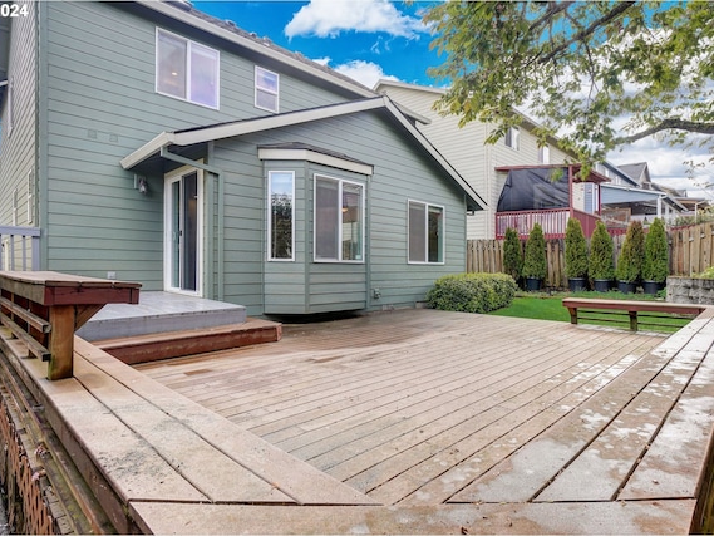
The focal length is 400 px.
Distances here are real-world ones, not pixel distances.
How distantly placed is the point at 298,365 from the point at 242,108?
5842 millimetres

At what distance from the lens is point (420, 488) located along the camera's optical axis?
1.66m

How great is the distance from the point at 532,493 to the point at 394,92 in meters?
16.4

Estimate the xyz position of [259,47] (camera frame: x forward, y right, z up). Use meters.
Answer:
(7.66, -1.82, 4.14)

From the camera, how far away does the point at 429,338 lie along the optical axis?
5.31 meters

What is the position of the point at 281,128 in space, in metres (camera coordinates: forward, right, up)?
(6.73, -1.23, 2.30)

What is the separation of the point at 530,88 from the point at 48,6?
268 inches

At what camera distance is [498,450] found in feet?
6.56

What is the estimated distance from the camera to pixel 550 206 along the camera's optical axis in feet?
45.4

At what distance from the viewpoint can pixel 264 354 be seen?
4.29 metres

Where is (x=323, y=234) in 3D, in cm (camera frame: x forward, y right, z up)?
(657, -54, 55)

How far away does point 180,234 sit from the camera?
663cm

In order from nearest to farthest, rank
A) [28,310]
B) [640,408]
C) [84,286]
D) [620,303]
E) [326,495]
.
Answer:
[326,495]
[640,408]
[84,286]
[28,310]
[620,303]

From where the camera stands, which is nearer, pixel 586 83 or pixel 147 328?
pixel 147 328

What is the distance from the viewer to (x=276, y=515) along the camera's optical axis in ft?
3.00

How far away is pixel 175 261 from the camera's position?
6.76 metres

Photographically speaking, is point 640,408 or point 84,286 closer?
point 640,408

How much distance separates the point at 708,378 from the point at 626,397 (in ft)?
2.13

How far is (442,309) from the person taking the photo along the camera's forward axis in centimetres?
865

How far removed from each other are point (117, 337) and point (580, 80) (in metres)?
6.66

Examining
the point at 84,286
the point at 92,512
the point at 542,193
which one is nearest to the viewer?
the point at 92,512

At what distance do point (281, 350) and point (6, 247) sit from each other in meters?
8.50

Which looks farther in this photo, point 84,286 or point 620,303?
point 620,303
